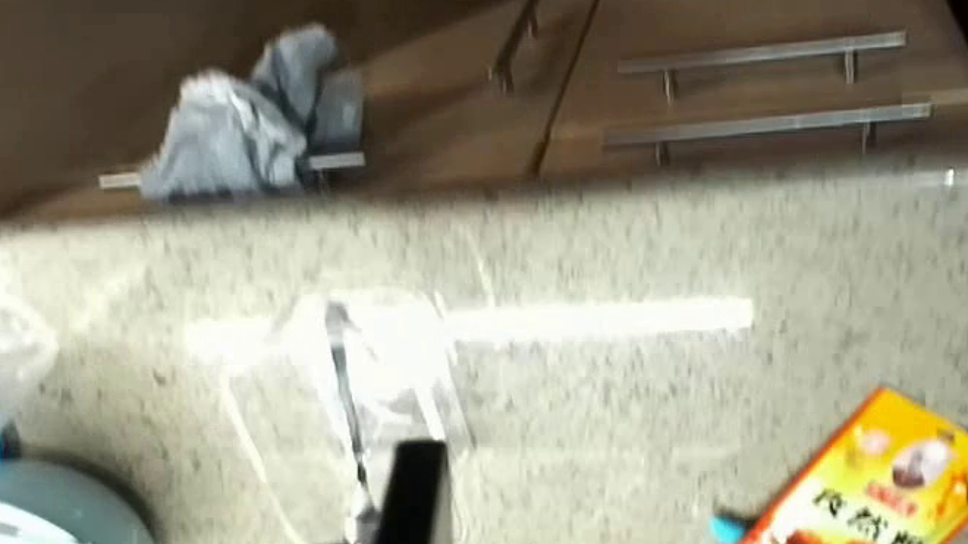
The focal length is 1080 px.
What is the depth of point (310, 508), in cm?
82.1
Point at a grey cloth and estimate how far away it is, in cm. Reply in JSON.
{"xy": [241, 122], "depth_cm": 72.0}
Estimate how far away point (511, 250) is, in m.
0.655
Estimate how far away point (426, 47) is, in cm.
95.5
